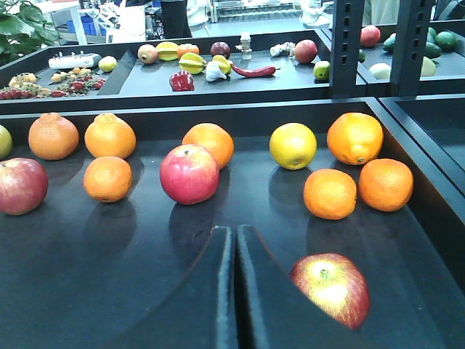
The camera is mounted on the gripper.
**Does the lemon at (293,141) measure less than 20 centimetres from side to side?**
Yes.

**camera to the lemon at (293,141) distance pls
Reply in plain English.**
The image puts the lemon at (293,141) at a depth of 63.0 centimetres.

